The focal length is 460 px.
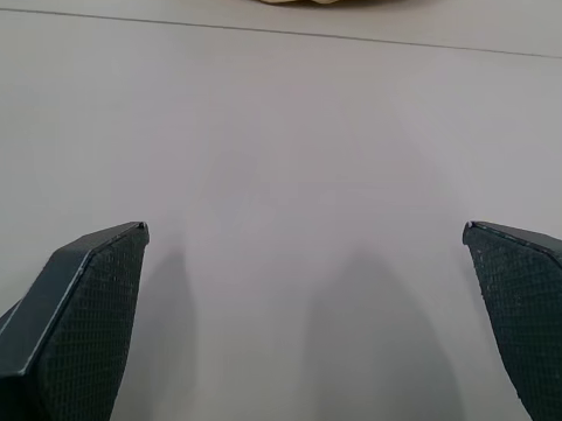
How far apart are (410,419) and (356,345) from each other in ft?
0.062

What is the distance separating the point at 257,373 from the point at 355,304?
30 mm

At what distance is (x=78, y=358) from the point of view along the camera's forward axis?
0.211ft

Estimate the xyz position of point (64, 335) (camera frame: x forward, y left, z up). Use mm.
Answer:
(61, 30, -17)

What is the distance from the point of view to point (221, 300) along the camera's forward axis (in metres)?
0.111

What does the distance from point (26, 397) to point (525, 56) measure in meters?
0.274

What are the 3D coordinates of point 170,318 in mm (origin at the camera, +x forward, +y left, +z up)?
(105, 26, -25)

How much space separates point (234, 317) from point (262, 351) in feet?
0.035

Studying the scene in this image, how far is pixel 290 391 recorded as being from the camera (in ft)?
0.318

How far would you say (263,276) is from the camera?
0.117m

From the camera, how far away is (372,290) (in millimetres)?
117

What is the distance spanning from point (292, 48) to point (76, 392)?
0.205 meters

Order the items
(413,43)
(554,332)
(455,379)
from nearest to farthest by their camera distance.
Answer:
1. (554,332)
2. (455,379)
3. (413,43)

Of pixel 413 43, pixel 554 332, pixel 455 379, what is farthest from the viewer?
pixel 413 43

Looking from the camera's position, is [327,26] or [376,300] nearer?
[376,300]

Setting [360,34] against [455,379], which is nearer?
[455,379]

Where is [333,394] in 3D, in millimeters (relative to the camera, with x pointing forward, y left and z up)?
(97, -11, -39)

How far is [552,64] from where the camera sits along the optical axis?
24.6 cm

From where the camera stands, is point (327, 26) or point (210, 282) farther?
point (327, 26)

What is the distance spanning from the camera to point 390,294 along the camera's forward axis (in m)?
0.117

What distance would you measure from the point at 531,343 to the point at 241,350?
2.22 inches

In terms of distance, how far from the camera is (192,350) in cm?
10.0

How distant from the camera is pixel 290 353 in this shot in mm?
103
